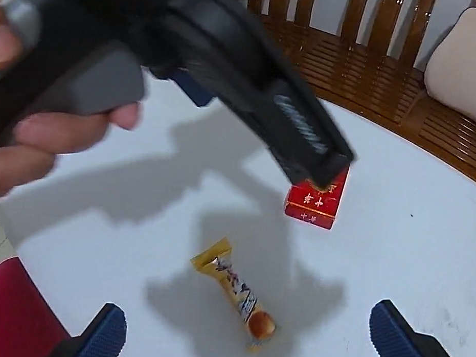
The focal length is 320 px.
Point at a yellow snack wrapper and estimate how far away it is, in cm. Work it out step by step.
Position in the image: (214, 261)
Opposite edges: (208, 249), (267, 339)
Span in the image = sqrt((267 - 208)^2 + (339 - 249)^2) = 108 px
Real span ≈ 9.7 cm
Depth = focal length * real span / span in the image = 320 * 9.7 / 108 = 28.7 cm
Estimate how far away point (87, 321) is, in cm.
28.3
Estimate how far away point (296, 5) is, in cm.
109.5
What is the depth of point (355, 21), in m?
0.999
